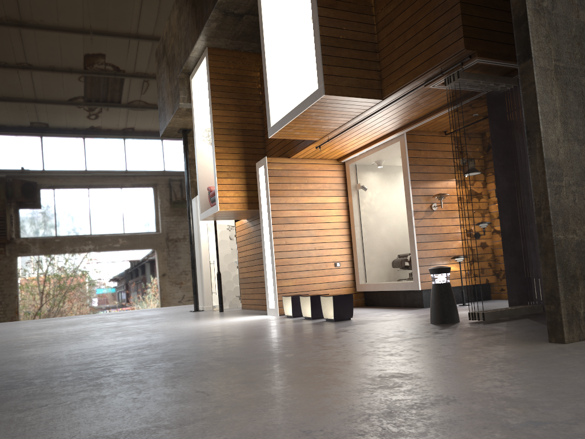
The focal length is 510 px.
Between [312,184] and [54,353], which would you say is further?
[312,184]

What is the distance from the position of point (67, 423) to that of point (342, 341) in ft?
9.92

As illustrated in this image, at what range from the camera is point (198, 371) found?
4083mm

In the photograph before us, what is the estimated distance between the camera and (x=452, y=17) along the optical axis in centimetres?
577

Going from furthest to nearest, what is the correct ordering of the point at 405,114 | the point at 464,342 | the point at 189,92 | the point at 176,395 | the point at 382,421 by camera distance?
1. the point at 189,92
2. the point at 405,114
3. the point at 464,342
4. the point at 176,395
5. the point at 382,421

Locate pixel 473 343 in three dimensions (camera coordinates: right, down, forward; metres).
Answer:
(1.57, 0.86, 4.38)

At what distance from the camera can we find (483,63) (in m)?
5.89

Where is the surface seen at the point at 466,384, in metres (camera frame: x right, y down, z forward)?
(1.00, 0.80, 2.90)

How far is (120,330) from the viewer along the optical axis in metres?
9.16

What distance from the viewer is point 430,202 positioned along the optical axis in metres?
8.78

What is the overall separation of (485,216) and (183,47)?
27.8 feet

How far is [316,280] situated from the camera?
32.8 feet

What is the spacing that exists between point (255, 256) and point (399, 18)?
21.8 feet

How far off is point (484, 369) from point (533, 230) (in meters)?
3.63

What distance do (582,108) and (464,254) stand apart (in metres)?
2.22

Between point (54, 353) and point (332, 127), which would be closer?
point (54, 353)

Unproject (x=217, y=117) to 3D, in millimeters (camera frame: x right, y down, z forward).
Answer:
(-1583, -2702, 10741)

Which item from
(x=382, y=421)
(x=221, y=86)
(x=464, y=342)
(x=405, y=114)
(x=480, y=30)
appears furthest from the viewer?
(x=221, y=86)

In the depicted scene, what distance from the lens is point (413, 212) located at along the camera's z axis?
861cm

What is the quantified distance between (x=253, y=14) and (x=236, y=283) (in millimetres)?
7140

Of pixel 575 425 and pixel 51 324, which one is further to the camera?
pixel 51 324

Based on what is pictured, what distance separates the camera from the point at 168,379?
383 centimetres

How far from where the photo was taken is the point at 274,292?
972 centimetres
